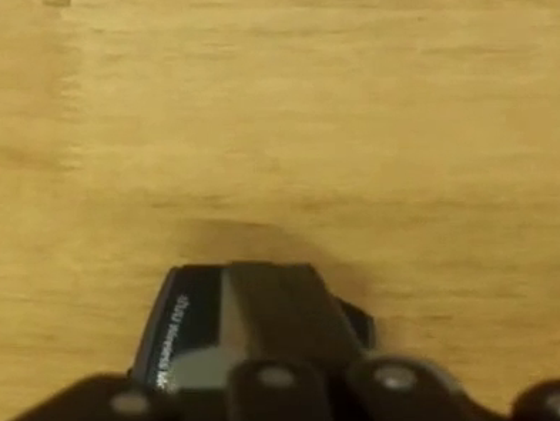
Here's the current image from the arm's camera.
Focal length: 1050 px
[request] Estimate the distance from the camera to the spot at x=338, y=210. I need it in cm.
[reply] 28.2
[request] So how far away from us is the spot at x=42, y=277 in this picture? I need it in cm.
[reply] 28.0
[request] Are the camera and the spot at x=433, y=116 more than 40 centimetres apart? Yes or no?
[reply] No.
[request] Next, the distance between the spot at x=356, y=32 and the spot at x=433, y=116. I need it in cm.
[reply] 2.9
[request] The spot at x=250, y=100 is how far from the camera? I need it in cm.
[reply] 28.0
